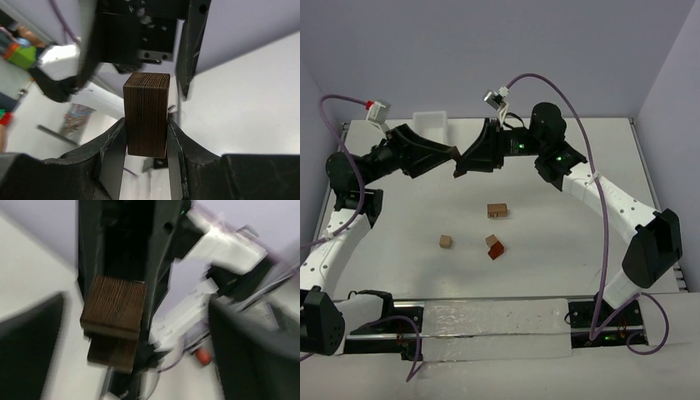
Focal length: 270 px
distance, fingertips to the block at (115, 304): 1.2 cm
